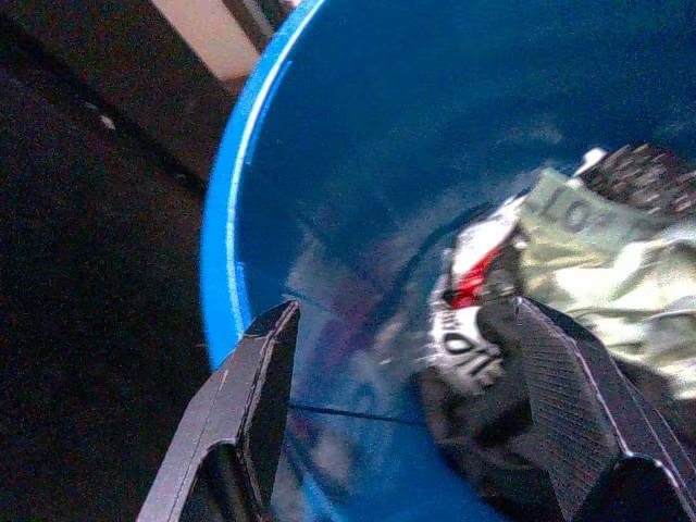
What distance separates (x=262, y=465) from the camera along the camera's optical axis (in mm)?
78

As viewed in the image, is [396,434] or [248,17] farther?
[248,17]

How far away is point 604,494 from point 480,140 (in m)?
0.257

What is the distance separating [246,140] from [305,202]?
0.055 m

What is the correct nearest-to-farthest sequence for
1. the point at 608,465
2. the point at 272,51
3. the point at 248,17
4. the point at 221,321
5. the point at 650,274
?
the point at 608,465, the point at 221,321, the point at 272,51, the point at 650,274, the point at 248,17

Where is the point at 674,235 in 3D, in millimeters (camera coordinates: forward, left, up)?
(254, -190, 16)

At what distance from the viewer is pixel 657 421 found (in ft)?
0.233

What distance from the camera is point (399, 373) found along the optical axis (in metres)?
0.247

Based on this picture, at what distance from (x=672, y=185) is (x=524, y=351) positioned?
0.240 m

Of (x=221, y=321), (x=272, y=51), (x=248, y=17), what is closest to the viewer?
(x=221, y=321)

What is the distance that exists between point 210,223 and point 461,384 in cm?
18.0

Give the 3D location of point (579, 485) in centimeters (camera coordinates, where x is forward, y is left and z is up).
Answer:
(7.5, -4.0, -3.8)

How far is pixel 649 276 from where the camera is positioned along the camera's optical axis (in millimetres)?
241

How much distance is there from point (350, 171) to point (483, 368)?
0.449ft

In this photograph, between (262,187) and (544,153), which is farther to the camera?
(544,153)

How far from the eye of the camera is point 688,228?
0.834ft

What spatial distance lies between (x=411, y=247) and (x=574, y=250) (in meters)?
0.104

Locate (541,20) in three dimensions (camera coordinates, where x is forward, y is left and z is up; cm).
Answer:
(23.5, -10.4, 13.1)

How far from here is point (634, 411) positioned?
0.071 m

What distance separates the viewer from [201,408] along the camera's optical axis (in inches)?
2.92

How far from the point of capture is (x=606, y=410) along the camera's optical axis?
71 mm

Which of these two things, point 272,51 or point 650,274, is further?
point 650,274

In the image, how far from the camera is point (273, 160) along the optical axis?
180mm
